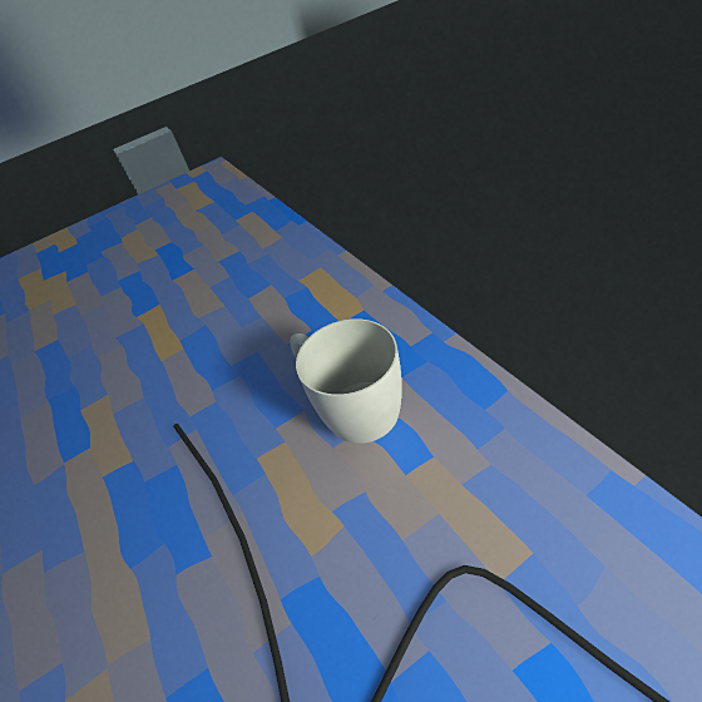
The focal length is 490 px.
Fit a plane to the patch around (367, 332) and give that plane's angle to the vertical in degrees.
1°
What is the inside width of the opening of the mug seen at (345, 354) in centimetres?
8.4 cm
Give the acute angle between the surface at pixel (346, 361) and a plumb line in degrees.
7°
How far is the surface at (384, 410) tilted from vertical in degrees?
5°
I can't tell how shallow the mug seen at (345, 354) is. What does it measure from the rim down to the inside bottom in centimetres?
7.8 cm
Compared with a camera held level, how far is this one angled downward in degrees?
45°
